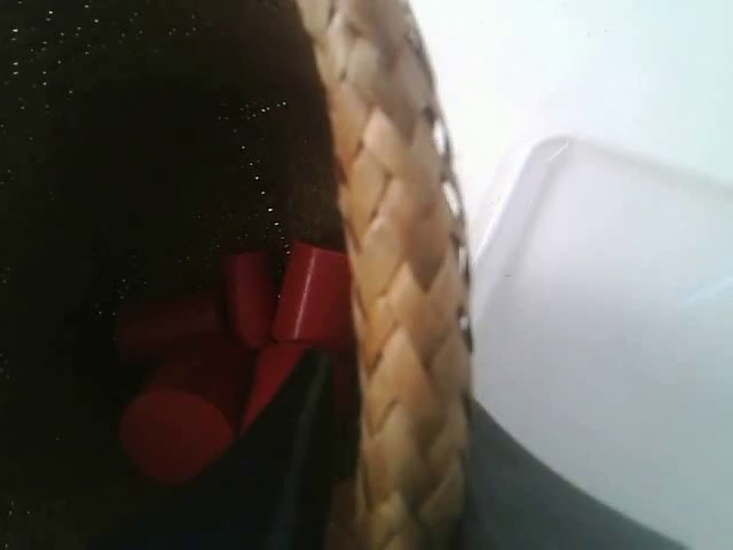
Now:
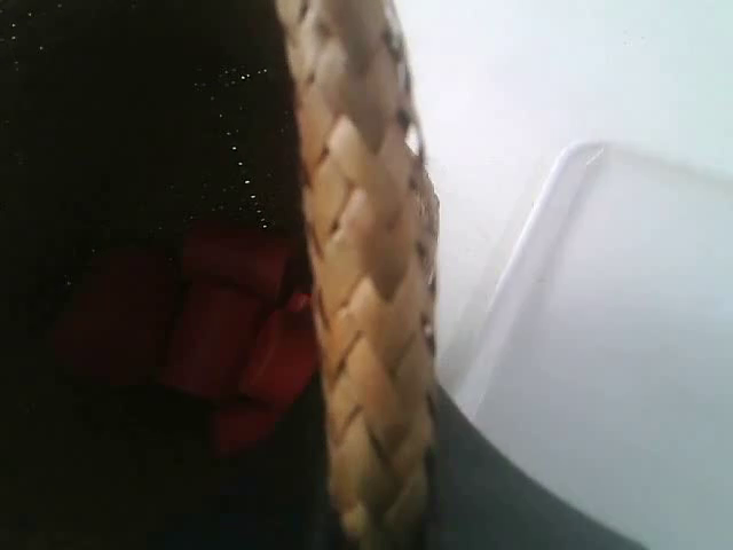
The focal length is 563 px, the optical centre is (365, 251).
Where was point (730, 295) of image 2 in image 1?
[689, 286]
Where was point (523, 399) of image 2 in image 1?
[492, 394]
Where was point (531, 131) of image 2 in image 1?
[496, 128]
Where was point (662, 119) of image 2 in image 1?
[623, 114]
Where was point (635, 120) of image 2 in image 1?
[596, 116]
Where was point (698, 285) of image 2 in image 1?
[658, 277]
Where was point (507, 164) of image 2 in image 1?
[473, 161]
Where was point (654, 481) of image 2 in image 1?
[619, 471]
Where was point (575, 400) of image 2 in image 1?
[542, 393]
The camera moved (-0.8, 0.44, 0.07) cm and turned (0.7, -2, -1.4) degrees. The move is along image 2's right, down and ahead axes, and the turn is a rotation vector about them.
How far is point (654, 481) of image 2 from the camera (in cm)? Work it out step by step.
In image 1: (619, 471)
Lens distortion: small
With the camera's turn undone = (619, 471) rotated by (-0.7, 2, 1.4) degrees = (639, 489)
Disparity in x = 639 − 654 = -15 px
Pixels from centre = 639 − 365 = 274 px
Depth = (focal length × move right − pixels from centre × move ahead) / disparity = (563 × (-0.8) − 274 × 0.07) / (-15) = (-450.4 − 19.18) / (-15) = -469.58 / (-15) = 31.3 cm
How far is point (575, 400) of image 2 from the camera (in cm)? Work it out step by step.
In image 1: (542, 393)
Lens distortion: small
With the camera's turn undone = (542, 393) rotated by (-0.7, 2, 1.4) degrees = (561, 407)
Disparity in x = 561 − 575 = -14 px
Pixels from centre = 561 − 365 = 196 px
Depth = (focal length × move right − pixels from centre × move ahead) / disparity = (563 × (-0.8) − 196 × 0.07) / (-14) = (-450.4 − 13.72) / (-14) = -464.12 / (-14) = 33.2 cm
